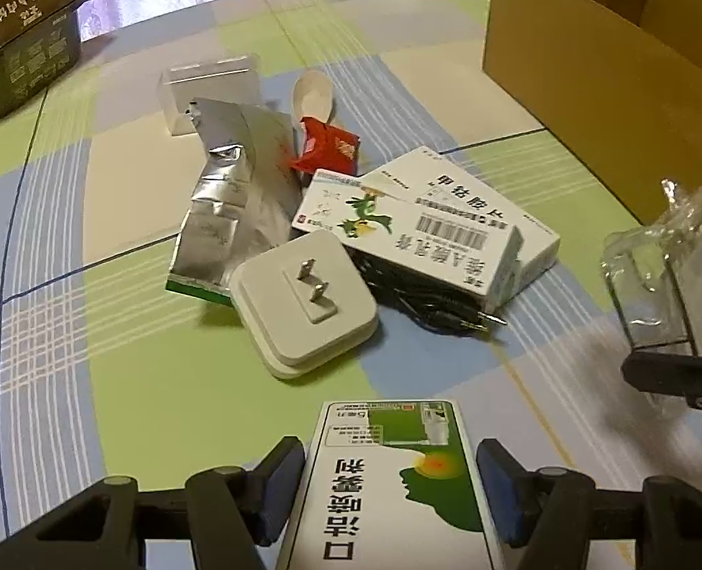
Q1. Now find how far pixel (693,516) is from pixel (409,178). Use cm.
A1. Around 27.3 centimeters

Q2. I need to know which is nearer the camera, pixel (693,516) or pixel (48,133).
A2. Pixel (693,516)

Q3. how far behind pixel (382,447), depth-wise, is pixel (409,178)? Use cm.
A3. Around 18.5 centimeters

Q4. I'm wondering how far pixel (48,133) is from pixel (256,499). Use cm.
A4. Around 46.7 centimeters

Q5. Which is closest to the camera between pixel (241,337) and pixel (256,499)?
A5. Pixel (256,499)

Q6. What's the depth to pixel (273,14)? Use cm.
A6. Around 54.7 centimeters

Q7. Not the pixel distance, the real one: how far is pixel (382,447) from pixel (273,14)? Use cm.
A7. Around 56.8 centimeters

